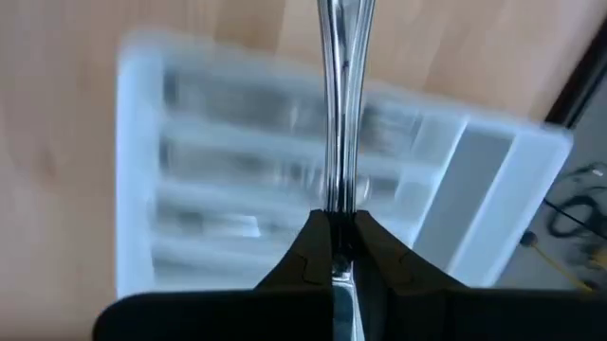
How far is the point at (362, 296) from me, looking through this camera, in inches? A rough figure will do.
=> 3 in
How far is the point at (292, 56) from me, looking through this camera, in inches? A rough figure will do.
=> 10 in
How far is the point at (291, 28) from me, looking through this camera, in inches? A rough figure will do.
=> 9 in
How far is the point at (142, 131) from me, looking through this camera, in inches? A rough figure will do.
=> 9 in
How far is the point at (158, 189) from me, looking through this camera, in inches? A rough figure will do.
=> 10 in
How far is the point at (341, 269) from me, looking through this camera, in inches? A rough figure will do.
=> 4 in
